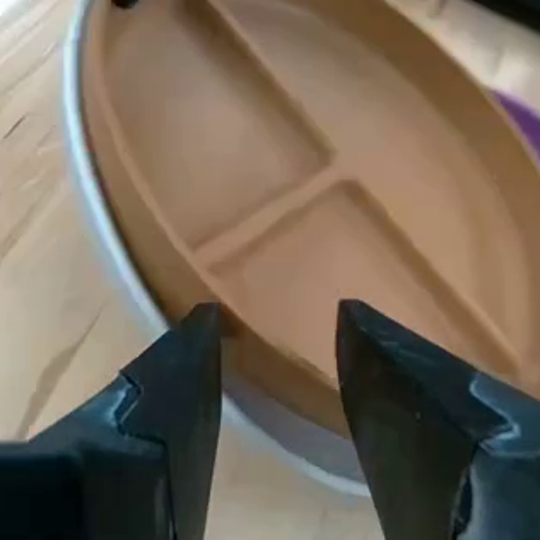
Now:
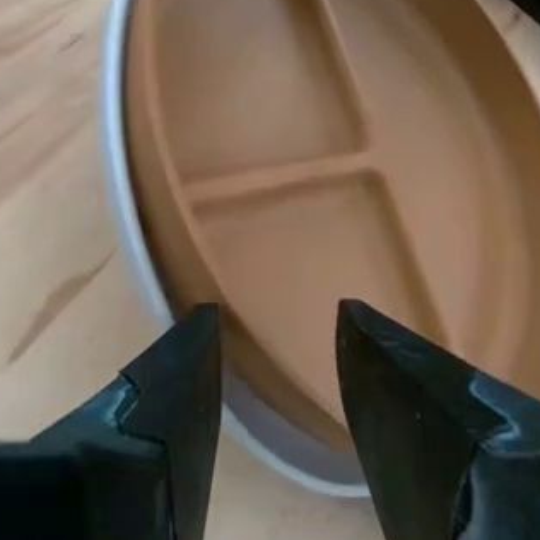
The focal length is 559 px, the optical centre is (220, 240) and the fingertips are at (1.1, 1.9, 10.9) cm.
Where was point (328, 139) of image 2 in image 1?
[296, 163]
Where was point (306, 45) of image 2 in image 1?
[244, 83]
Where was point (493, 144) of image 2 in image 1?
[448, 133]
